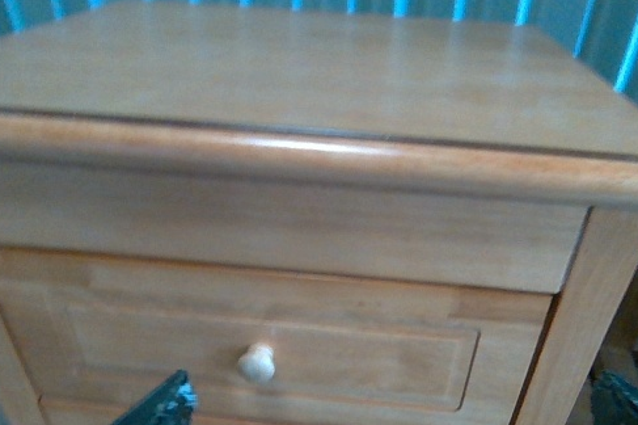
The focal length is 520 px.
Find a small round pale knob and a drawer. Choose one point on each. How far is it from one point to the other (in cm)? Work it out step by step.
Small round pale knob: pixel (256, 364), depth ≈ 34.7 cm
Drawer: pixel (396, 357), depth ≈ 35.6 cm
Offset in the image plane ≈ 9.4 cm
Depth offset = 35.6 - 34.7 = 0.9 cm
Straight-line distance = sqrt(offset in the image plane^2 + depth offset^2) = sqrt(9.4^2 + 0.9^2) = 9.4 cm
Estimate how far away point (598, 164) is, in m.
0.26
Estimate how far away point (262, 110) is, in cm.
28.6
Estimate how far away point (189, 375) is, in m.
0.38
